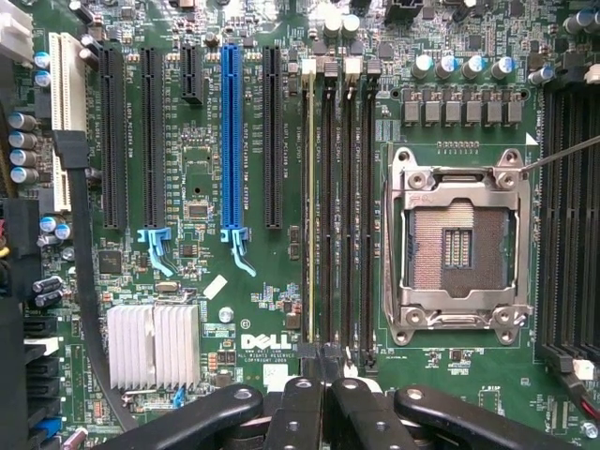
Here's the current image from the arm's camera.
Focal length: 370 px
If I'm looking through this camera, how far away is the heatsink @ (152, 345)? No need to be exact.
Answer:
188 mm
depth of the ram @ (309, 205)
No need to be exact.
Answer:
189 mm
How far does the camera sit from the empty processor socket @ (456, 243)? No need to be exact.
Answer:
191 mm
